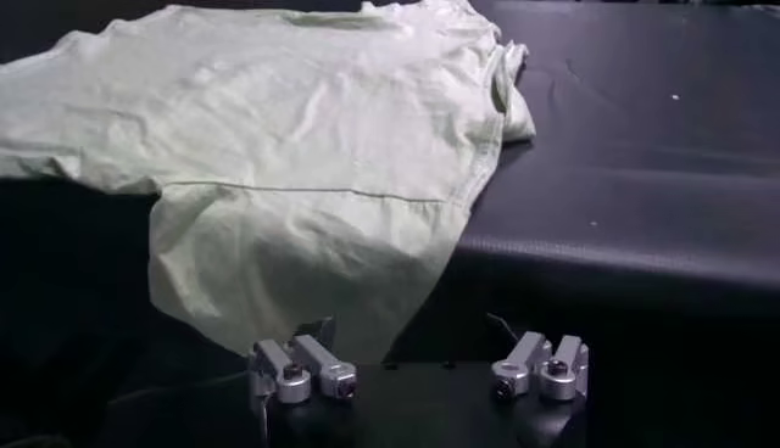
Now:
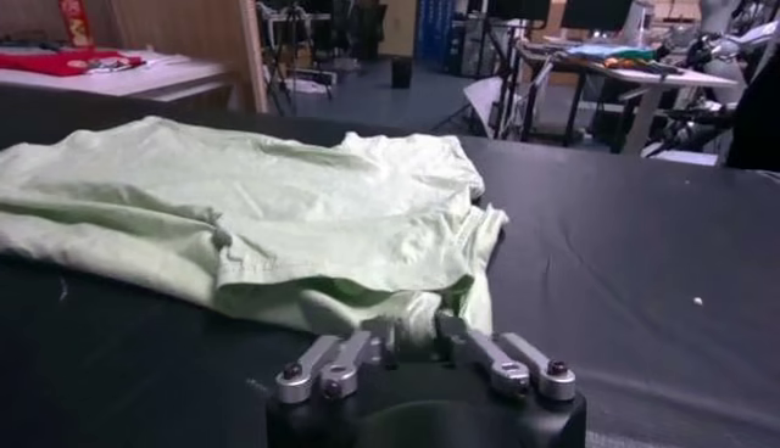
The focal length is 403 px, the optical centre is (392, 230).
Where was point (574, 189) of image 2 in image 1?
[577, 32]
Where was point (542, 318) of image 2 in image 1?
[549, 115]
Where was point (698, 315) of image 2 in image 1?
[677, 107]
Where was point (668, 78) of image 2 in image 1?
out of view
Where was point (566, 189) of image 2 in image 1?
[570, 33]
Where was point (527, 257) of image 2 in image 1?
[535, 80]
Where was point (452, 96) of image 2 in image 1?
out of view
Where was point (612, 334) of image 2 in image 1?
[605, 121]
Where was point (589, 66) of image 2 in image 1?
out of view
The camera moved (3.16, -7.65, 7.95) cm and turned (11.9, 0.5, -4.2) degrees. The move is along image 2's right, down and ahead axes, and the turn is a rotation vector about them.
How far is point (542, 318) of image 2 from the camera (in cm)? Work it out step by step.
In image 1: (549, 115)
Lens distortion: small
With the camera's turn undone = (549, 115) rotated by (-11.9, -0.5, 4.2) degrees = (545, 213)
Parallax in y = 213 - 318 = -105 px
Pixels from centre = 213 - 230 = -17 px
Depth = (focal length · move down - pixels from centre · move ahead) / parallax = (403 · (-7.65) - (-17) · 7.95) / (-105) = (-3082.95 - (-135.15)) / (-105) = -2947.8 / (-105) = 28.1 cm
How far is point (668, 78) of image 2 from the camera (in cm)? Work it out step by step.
In image 1: out of view, so can't triangulate
Estimated depth ≈ 127.8 cm
